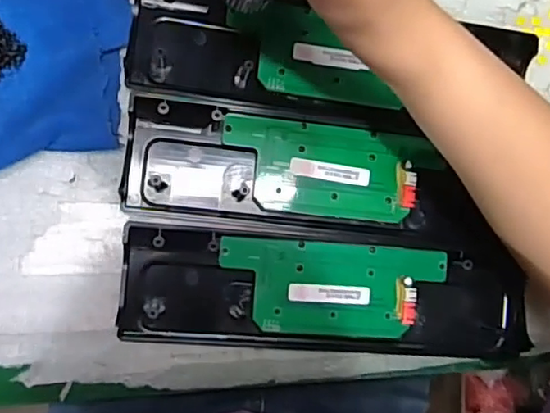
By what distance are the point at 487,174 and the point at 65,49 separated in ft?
0.782

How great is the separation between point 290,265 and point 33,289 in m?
0.147

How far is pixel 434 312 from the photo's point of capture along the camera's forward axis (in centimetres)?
36.5

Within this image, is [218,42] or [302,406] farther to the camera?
[302,406]

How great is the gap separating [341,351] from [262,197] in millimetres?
106

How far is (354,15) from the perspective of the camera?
0.218 m

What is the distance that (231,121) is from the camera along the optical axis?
0.348m

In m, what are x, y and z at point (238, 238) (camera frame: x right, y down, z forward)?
(-0.021, 0.019, 0.342)

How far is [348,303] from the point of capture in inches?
13.78

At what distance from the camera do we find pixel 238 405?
1.686 feet

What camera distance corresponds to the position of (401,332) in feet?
1.159

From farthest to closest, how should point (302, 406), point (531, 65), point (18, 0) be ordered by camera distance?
point (302, 406) > point (531, 65) > point (18, 0)

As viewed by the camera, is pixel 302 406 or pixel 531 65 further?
pixel 302 406

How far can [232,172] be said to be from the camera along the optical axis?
35.2cm

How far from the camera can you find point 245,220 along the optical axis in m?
0.351

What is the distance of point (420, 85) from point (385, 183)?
118 millimetres

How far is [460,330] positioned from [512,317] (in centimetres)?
3.5

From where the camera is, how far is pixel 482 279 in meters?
0.373

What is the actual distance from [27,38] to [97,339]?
0.176 metres

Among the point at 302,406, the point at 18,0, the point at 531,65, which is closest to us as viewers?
the point at 18,0

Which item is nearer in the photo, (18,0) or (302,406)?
(18,0)

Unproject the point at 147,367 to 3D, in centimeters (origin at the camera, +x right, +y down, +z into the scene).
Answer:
(-7.4, 9.5, 34.2)

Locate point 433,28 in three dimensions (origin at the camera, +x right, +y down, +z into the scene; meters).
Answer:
(0.063, -0.071, 0.238)
